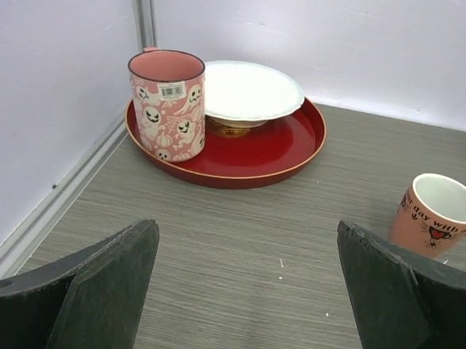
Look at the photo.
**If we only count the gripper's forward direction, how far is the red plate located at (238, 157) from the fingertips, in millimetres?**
Approximately 235 millimetres

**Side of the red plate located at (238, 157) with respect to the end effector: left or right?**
Left

